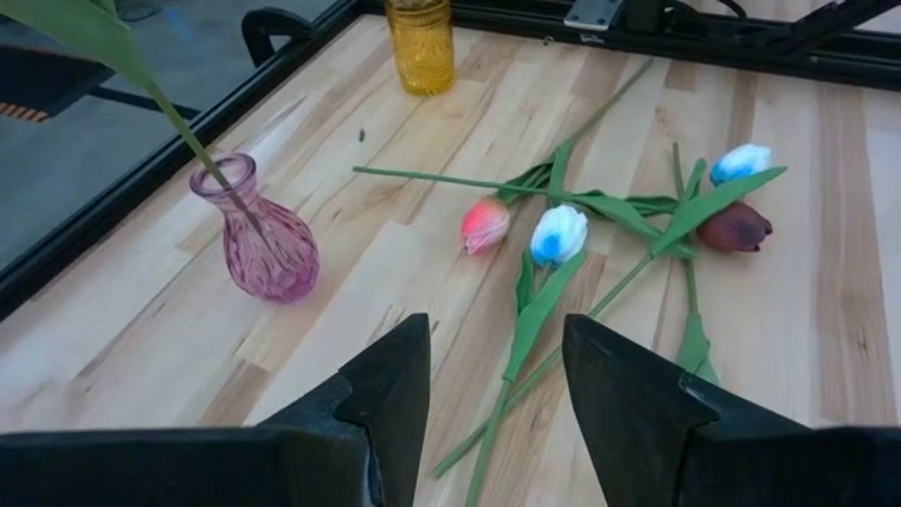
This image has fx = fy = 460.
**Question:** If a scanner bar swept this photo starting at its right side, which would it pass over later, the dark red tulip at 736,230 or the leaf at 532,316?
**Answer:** the leaf

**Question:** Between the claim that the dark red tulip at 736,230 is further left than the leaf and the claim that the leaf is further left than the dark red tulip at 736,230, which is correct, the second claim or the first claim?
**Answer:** the second claim

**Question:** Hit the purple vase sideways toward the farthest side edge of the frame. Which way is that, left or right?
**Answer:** right

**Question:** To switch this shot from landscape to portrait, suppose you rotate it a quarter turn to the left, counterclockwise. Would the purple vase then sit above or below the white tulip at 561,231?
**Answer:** below

